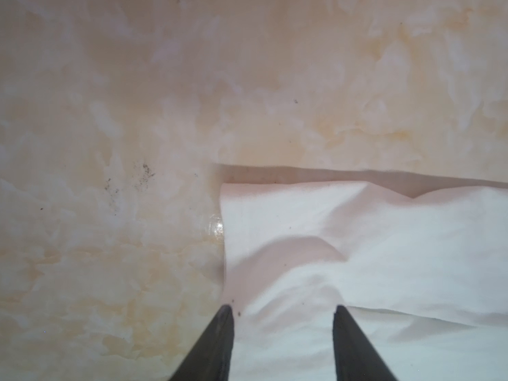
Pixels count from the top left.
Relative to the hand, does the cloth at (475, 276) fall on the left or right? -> Right.
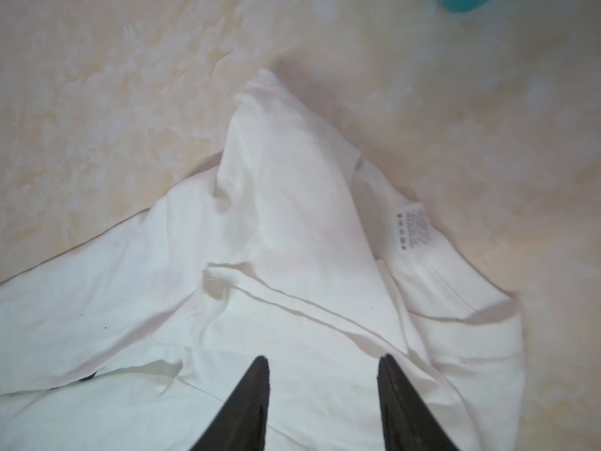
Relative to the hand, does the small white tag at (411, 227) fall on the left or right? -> Right.
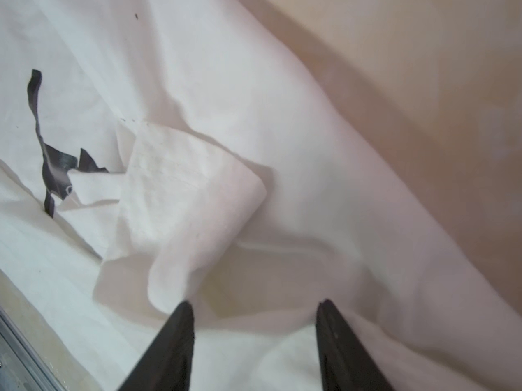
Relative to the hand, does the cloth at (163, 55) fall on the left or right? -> Left.
